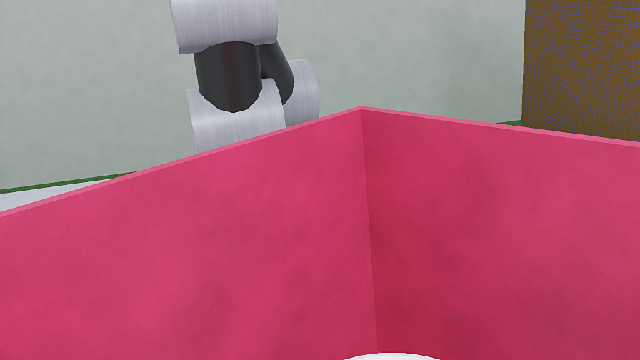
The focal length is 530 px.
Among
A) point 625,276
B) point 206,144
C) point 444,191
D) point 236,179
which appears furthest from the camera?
point 206,144

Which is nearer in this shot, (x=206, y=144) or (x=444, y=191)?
(x=444, y=191)

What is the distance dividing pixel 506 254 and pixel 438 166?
0.071m

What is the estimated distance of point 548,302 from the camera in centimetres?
32.2

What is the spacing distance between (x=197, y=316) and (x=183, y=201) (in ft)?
0.252

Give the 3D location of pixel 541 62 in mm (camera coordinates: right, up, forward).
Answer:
(435, 230, 1041)

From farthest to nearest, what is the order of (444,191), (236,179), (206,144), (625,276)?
(206,144) → (444,191) → (236,179) → (625,276)

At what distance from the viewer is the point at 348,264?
42.1 cm

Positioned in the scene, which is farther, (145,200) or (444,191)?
(444,191)

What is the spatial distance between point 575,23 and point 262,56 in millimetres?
619

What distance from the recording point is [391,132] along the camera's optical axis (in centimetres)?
38.0

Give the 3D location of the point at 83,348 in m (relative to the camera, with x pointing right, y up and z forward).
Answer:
(-0.129, -0.092, 0.290)

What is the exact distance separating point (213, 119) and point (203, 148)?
0.033 meters

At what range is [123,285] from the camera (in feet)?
0.980

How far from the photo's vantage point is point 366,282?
1.445 feet

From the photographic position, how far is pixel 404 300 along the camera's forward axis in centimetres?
42.2

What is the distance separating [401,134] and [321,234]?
0.310 feet

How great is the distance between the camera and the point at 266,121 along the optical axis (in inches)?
22.99

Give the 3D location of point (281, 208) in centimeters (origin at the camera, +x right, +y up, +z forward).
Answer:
(-2.6, -2.0, 36.4)

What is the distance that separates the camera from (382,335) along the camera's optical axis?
0.457m

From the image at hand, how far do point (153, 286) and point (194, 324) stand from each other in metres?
0.042

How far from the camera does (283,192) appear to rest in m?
0.363

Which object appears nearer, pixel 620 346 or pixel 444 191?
pixel 620 346
